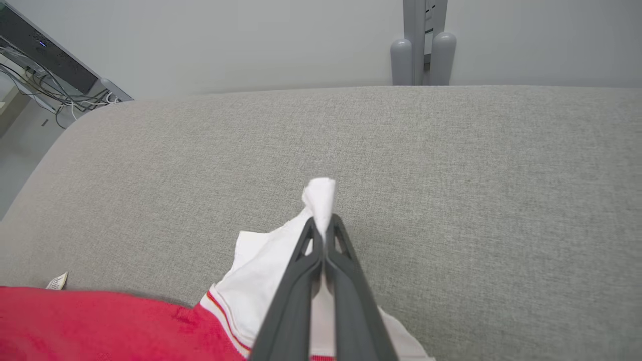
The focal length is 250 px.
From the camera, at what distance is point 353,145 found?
24.4 centimetres

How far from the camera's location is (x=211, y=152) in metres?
0.289

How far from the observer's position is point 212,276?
0.667ft

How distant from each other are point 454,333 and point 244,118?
296 millimetres

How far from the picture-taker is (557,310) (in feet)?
0.458

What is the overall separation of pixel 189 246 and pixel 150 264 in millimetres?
42

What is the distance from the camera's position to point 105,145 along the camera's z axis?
370 mm

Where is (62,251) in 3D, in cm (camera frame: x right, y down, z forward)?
(-29.6, 8.4, 27.1)

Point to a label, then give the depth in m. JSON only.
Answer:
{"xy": [57, 281], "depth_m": 0.249}

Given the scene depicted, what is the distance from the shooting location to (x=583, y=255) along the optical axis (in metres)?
0.150

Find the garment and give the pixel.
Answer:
[261, 281]

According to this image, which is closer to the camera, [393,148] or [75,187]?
[393,148]

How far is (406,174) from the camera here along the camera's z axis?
212 millimetres

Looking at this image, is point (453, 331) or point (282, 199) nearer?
point (453, 331)

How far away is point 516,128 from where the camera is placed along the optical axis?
213 mm

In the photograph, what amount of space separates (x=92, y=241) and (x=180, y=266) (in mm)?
137

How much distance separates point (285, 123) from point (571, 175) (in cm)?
26.2

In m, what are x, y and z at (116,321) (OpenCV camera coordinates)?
(-0.159, 0.111, 0.185)

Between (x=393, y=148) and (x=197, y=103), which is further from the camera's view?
(x=197, y=103)
